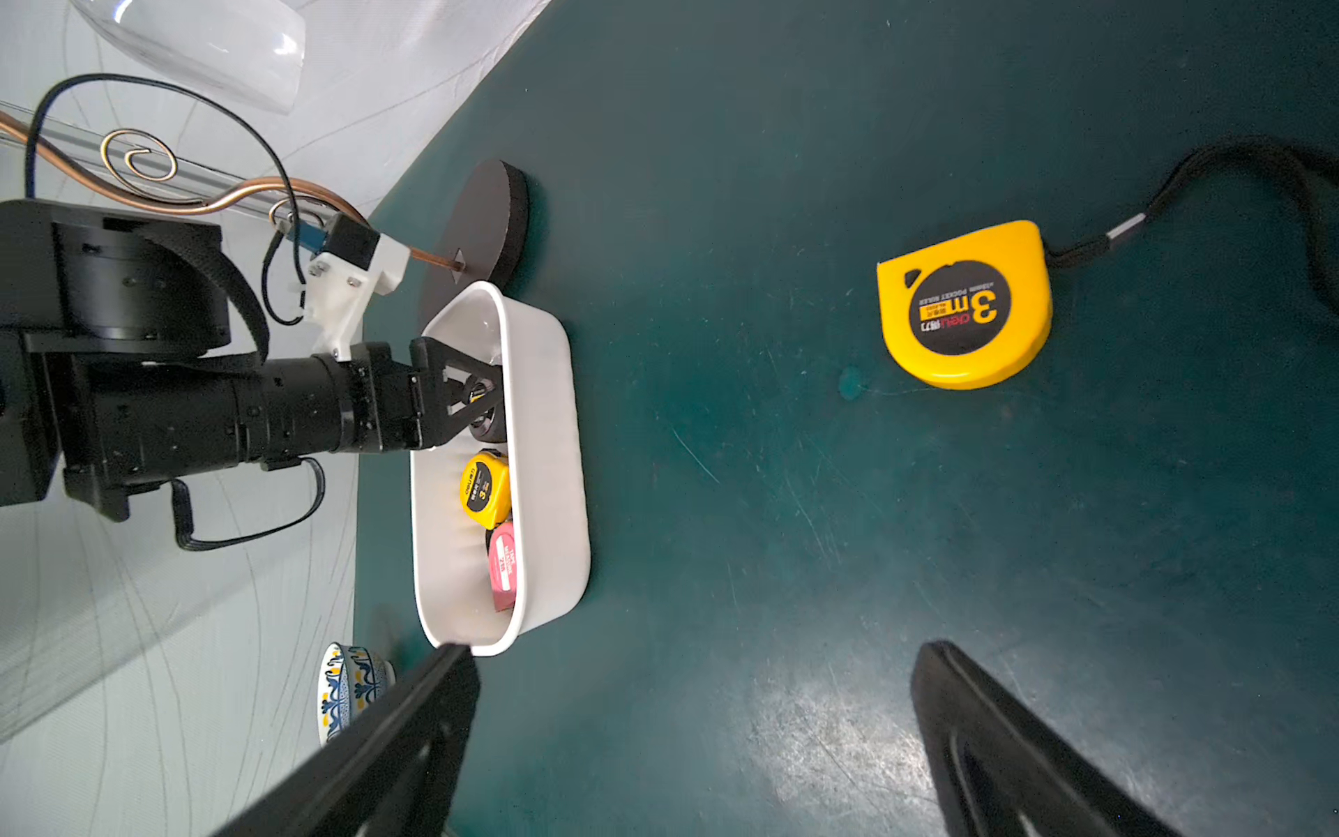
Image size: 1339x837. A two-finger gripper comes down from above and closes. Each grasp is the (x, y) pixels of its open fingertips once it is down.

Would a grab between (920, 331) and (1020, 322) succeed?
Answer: No

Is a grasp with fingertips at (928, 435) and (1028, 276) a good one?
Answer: No

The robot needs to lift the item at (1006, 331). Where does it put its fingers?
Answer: [[993, 218], [1016, 416]]

